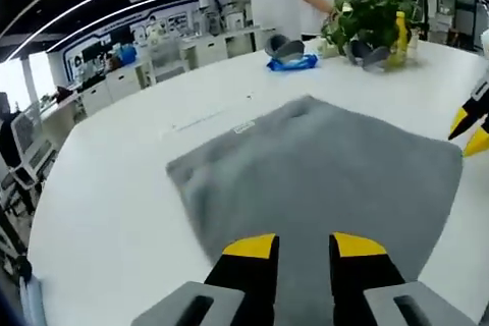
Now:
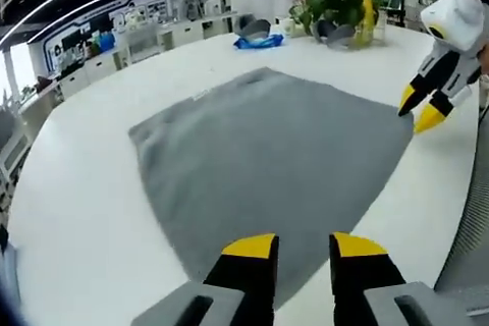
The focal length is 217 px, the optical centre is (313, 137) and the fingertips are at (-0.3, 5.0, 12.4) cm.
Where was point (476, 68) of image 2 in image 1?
out of view
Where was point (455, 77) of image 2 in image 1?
out of view
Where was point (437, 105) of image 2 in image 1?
[488, 130]
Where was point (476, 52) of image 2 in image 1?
out of view
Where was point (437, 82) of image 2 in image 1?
out of view
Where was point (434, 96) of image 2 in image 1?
[486, 120]
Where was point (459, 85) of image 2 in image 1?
out of view
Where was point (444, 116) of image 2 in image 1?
out of view
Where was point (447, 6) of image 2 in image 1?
out of view
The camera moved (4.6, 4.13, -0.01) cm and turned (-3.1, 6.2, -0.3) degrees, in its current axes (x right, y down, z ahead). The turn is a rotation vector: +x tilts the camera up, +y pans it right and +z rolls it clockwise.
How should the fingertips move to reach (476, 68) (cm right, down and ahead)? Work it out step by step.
In image 1: out of view, so can't triangulate
Estimated depth ≈ 19.9 cm
Right of the camera ≈ 19.9 cm
Down from the camera ≈ -8.4 cm
Offset = (right, down, depth) - fingertips = (19.9, -8.4, 19.9) - (-0.3, 5.0, 12.4) = (20.2, -13.4, 7.5) cm
Between the fingers? no
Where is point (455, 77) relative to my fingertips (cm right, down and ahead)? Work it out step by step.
In image 1: out of view, so can't triangulate
Estimated depth ≈ 22.4 cm
Right of the camera ≈ 18.1 cm
Down from the camera ≈ -7.6 cm
Offset = (right, down, depth) - fingertips = (18.1, -7.6, 22.4) - (-0.3, 5.0, 12.4) = (18.4, -12.6, 10.0) cm
Between the fingers? no
